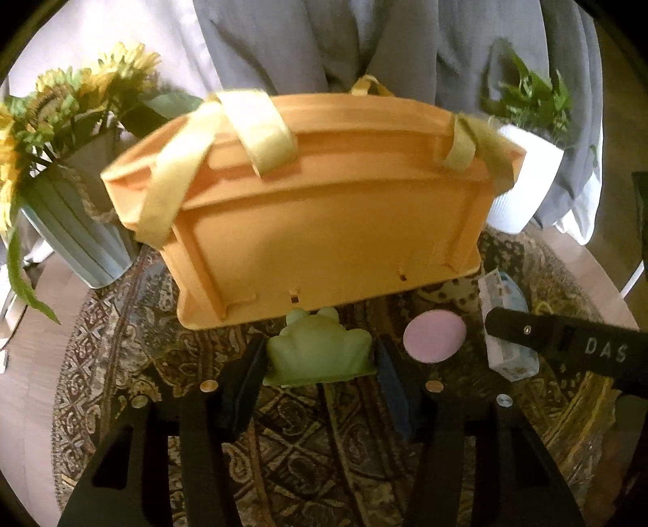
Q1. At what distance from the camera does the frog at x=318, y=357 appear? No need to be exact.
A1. 4 inches.

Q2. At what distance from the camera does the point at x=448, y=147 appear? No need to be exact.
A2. 4 inches.

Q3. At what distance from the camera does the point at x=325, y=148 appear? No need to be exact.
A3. 4 inches.

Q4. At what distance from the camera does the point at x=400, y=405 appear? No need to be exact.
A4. 3 inches.

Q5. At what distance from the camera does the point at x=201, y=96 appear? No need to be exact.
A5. 9 inches.

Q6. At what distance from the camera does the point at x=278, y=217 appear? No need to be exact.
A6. 6 inches.

